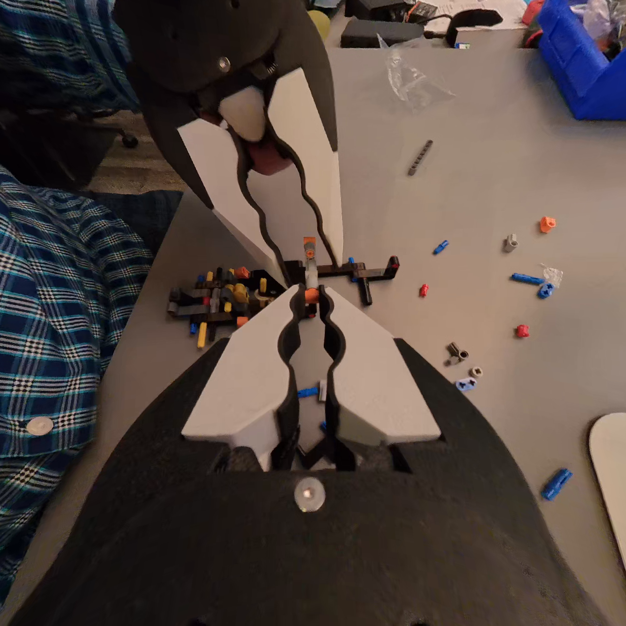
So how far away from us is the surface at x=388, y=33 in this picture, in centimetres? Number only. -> 42.4
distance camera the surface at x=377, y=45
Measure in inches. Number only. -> 16.9
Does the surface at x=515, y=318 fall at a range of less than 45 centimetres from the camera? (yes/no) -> Yes.
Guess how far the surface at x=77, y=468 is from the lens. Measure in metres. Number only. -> 0.181
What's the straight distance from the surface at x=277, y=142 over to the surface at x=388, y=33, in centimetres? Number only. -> 47.9
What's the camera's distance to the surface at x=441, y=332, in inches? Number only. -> 8.4
